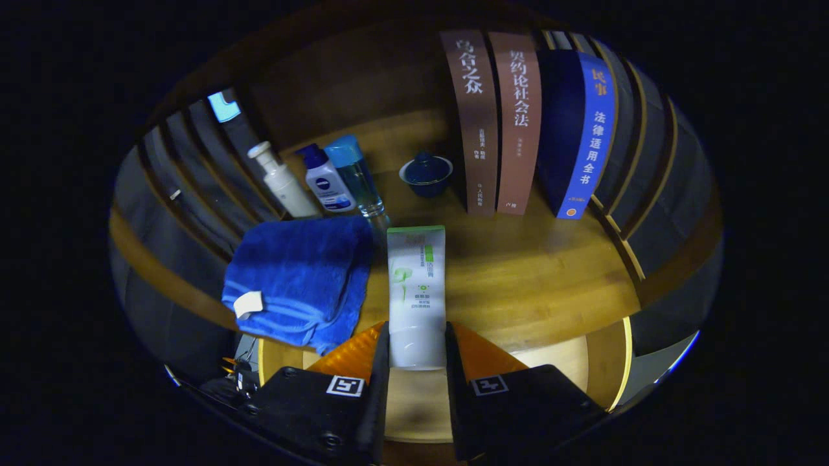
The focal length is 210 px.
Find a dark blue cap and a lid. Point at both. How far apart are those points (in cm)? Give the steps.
Dark blue cap: pixel (313, 157), depth ≈ 24.3 cm
Lid: pixel (425, 173), depth ≈ 28.0 cm
Gap in the image plane ≈ 15.5 cm
Depth gap = 28.0 - 24.3 = 3.7 cm
Straight-line distance = √(gap in the image plane² + depth gap²) = √(15.5² + 3.7²) = 15.9 cm
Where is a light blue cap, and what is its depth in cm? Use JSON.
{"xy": [346, 152], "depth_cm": 21.1}
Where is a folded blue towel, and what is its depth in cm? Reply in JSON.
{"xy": [302, 277], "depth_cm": 18.4}
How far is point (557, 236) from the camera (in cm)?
22.9
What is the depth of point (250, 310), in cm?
16.0
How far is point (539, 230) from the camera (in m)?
0.240
